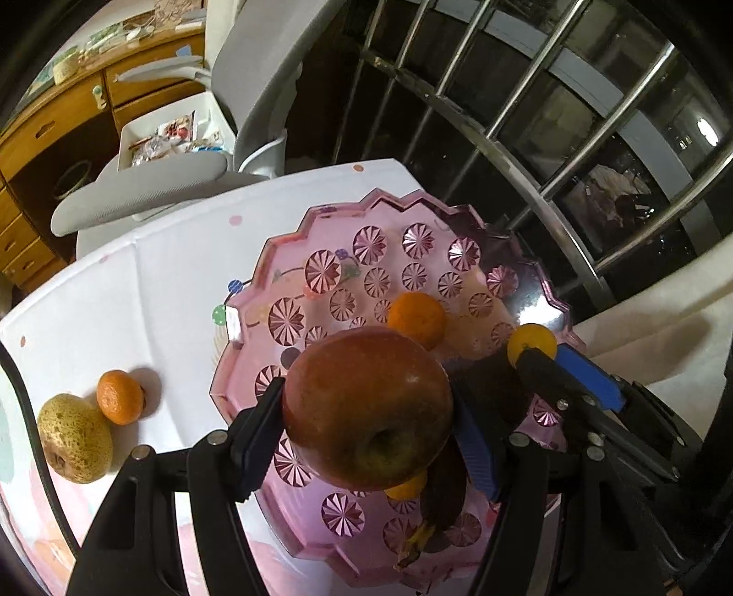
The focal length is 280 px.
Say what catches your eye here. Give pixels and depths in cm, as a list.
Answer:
- pink tray (293, 257): 16.6 cm
- apple (367, 408): 8.0 cm
- desk (151, 284): 19.0 cm

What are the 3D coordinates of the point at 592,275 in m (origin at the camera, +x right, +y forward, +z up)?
(0.280, 0.261, 0.044)

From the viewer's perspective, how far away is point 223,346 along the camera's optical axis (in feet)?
0.63

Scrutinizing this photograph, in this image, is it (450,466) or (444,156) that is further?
(444,156)

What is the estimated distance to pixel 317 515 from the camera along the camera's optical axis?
0.12 meters

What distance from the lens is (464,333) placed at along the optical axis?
238 mm

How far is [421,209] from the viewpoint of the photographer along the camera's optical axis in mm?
206

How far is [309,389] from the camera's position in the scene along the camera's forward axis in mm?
83

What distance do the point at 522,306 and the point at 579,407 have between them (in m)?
0.15

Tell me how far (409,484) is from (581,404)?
10.6cm

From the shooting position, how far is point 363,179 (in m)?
0.29

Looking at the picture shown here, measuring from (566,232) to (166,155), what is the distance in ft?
2.32

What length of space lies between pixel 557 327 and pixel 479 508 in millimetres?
162

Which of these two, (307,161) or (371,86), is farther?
(307,161)

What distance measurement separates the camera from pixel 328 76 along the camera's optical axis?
0.50 m

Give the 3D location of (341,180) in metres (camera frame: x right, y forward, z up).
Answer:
(-0.025, 0.286, 0.142)

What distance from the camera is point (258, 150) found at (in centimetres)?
34.5

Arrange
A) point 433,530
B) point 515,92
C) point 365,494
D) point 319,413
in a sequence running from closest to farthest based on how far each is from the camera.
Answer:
point 319,413 < point 433,530 < point 365,494 < point 515,92
